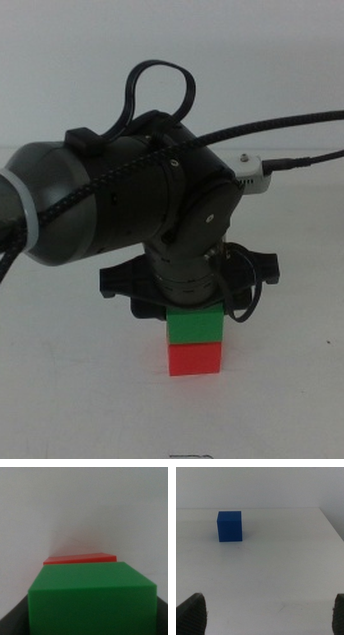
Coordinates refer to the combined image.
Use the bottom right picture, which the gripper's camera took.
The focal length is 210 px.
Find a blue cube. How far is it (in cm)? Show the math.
Pixel: (230, 526)
Edges: (228, 511), (230, 541)
Size in pixels = √((230 - 228)² + (541 - 511)²) = 30 px
Actual size ≈ 6.8 cm
Distance from the camera = focal length · actual size / size in pixels = 210 · 6.8 / 30 = 47.6 cm
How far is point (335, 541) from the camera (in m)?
0.478
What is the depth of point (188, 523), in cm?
55.2
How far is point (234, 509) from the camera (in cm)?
64.9
